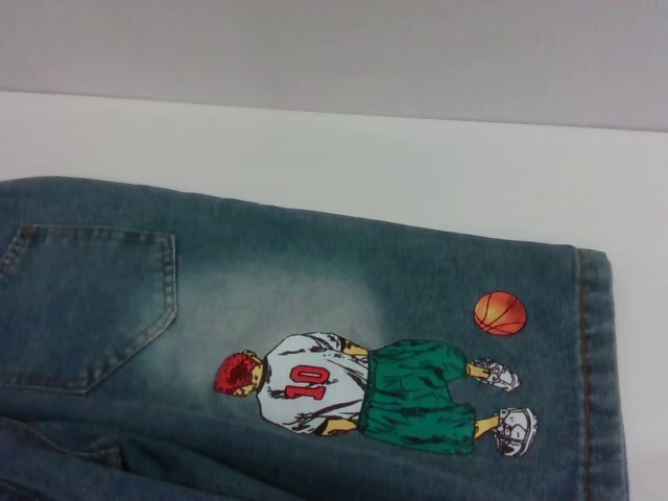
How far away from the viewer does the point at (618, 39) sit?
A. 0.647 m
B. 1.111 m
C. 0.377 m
C
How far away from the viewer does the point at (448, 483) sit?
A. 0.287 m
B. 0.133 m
A
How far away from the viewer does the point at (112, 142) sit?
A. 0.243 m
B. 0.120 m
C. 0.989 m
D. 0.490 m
D
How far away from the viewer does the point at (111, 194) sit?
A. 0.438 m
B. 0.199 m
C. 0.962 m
A
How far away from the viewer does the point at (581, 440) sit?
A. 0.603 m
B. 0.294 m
B
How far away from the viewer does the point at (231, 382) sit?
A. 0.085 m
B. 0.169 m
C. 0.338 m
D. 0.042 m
C
